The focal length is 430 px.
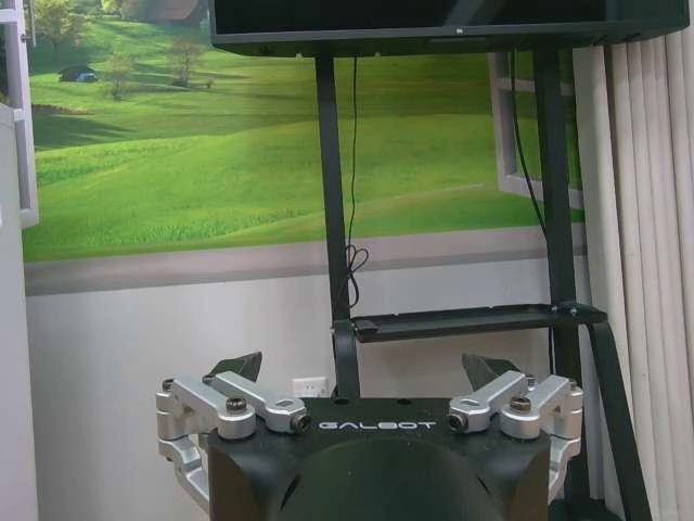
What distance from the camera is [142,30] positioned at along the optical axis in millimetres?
1048

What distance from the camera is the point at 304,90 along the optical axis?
41.61 inches

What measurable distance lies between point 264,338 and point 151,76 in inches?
27.98

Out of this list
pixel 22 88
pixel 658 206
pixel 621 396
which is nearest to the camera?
pixel 621 396

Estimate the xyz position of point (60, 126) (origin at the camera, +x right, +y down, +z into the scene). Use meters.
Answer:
(-0.697, -0.345, 1.044)

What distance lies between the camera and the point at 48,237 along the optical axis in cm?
104.6

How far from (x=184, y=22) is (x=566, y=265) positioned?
3.587 ft

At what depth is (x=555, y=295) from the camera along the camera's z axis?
0.97 meters

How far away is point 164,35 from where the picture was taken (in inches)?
41.32

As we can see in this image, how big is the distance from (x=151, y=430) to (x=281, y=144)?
771 mm

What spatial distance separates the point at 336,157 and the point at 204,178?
357mm

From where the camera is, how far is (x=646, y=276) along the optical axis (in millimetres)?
936

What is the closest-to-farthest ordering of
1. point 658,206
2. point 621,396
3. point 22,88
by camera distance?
point 621,396 < point 658,206 < point 22,88

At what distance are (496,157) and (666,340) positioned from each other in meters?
0.56

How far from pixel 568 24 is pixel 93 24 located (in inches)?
43.16

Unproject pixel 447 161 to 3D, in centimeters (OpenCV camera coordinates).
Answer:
(26.7, -26.1, 106.5)

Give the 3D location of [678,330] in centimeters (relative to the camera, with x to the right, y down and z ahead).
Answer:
(75.3, 14.6, 93.7)

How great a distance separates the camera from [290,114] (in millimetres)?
1057

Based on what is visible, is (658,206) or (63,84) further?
(63,84)

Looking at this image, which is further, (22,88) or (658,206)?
(22,88)

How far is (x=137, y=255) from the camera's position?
3.452ft

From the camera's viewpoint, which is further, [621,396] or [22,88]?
[22,88]

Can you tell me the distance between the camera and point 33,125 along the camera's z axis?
1.04 metres
